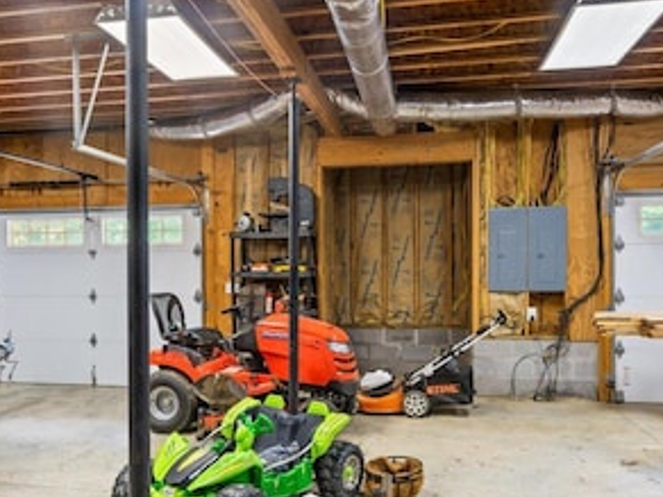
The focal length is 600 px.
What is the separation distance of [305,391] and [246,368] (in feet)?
1.61

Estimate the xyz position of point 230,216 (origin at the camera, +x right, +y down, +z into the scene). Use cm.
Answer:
(-104, -31, 613)

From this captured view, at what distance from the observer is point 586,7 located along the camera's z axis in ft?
11.1

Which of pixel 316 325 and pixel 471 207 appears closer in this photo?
pixel 316 325

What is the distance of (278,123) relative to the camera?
5.64m

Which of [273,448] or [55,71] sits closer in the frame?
[273,448]

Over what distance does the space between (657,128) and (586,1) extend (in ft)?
8.91

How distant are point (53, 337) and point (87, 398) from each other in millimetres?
1092

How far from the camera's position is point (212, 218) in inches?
242

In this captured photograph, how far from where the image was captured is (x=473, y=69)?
4.83m

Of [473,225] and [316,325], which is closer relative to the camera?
[316,325]

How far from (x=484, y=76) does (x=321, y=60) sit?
4.51 feet

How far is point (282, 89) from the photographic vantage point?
517cm

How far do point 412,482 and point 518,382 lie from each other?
2.90 meters

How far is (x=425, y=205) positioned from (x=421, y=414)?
7.73ft

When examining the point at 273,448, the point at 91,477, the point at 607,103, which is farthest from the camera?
the point at 607,103

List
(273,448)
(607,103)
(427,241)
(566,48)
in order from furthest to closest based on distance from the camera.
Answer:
(427,241)
(607,103)
(566,48)
(273,448)

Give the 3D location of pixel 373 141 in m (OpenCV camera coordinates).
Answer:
(0.39, -1.00, 5.76)

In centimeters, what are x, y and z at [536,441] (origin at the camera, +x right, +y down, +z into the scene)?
(142, 134, 416)

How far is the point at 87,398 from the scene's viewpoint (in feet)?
18.6

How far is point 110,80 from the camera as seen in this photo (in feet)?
16.6

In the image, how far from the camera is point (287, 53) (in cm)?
369

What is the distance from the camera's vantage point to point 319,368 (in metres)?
4.46
